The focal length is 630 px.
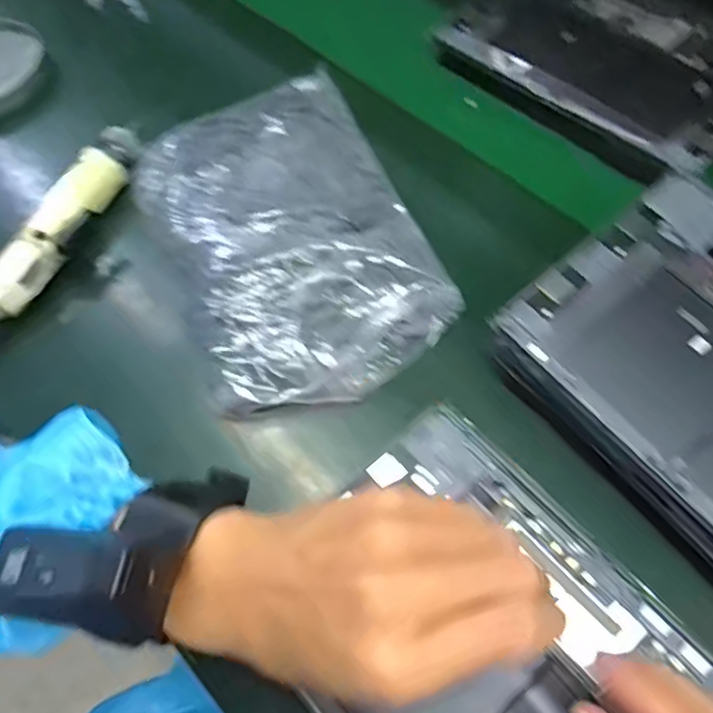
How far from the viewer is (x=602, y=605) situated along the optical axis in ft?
1.059

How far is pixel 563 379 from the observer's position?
35.4 centimetres

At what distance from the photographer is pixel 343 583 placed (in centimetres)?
21.0

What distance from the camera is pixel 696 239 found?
0.380 m

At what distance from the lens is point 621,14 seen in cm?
55.2

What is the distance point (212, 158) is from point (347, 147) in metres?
0.106

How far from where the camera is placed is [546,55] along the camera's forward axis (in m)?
0.543

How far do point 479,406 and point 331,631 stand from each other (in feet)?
0.786

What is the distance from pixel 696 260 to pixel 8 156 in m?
0.566

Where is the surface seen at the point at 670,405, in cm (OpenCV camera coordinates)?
(17.4, 2.7, 34.1)

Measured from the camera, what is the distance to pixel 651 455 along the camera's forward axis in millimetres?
328

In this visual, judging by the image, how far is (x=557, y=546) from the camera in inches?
13.39

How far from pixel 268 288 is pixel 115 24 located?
0.387 metres

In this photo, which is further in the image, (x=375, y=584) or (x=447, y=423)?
(x=447, y=423)

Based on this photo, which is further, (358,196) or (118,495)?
(358,196)

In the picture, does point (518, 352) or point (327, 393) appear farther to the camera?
point (327, 393)

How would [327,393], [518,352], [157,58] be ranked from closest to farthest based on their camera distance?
[518,352]
[327,393]
[157,58]

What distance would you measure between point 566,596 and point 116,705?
427 millimetres

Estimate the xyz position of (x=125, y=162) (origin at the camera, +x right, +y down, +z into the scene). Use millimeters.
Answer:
(-184, -154, 522)

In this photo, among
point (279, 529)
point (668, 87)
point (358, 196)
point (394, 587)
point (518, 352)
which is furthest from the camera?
point (668, 87)

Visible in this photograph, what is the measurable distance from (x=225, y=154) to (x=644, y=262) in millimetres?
319

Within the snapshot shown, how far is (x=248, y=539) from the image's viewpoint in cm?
25.6

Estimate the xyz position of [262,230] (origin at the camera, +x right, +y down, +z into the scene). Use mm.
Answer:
(-66, -89, 456)
